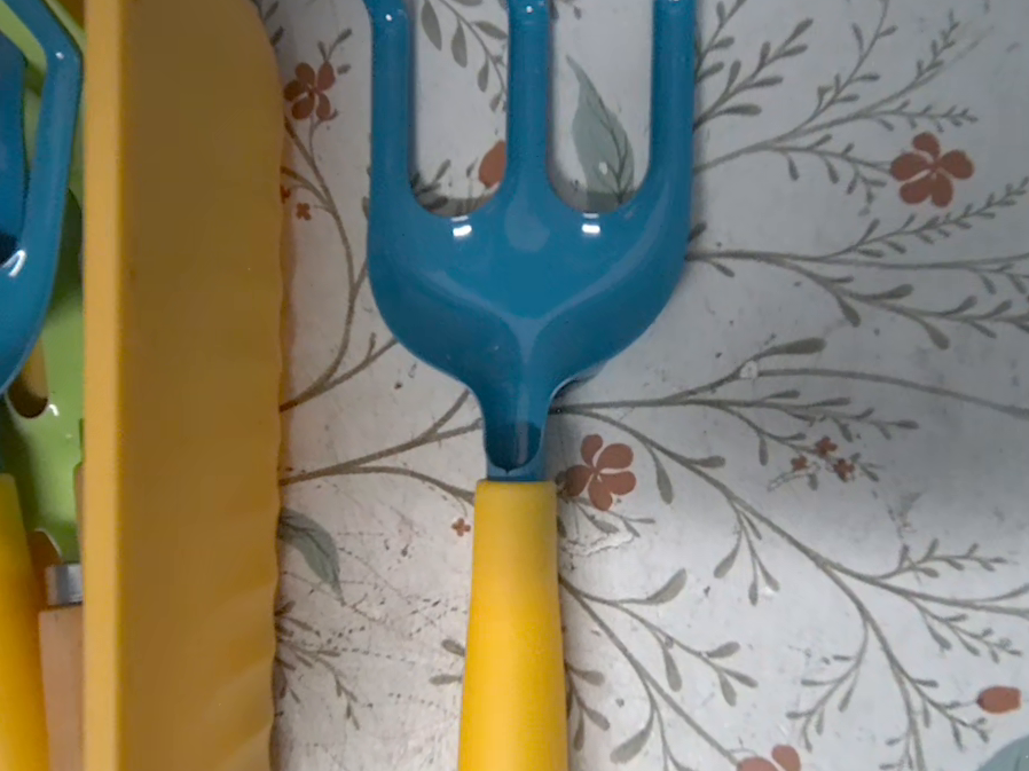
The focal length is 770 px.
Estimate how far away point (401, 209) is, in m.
0.17
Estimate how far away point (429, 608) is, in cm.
18.5
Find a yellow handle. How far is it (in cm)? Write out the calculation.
Pixel: (513, 760)
Endpoints: (460, 743), (567, 747)
Apparent size = √((567 - 460)² + (747 - 743)²) = 107 px
True size ≈ 2.3 cm
Distance from the camera = focal length · true size / apparent size = 770 · 2.3 / 107 = 16.6 cm
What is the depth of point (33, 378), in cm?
18.1
